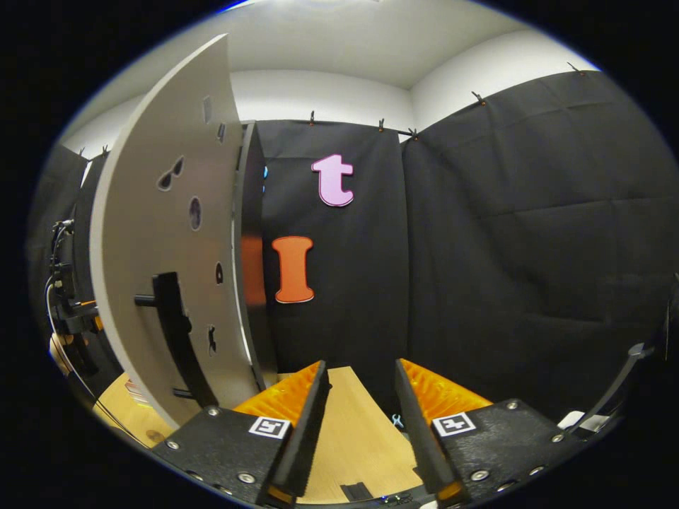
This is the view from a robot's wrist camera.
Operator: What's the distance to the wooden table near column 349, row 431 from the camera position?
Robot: 479 millimeters
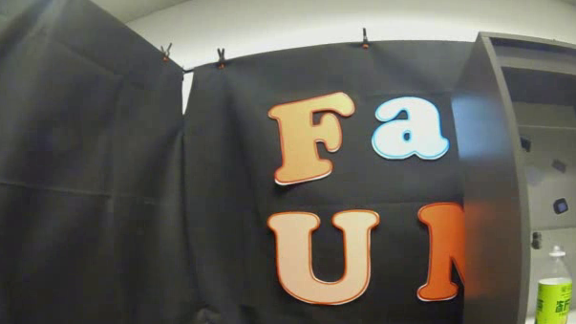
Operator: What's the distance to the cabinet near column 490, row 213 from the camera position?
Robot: 453 millimeters
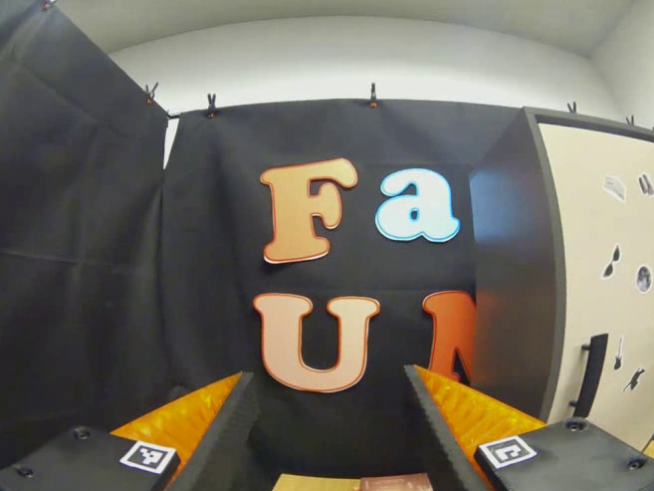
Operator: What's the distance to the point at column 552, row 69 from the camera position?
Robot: 1446 millimeters
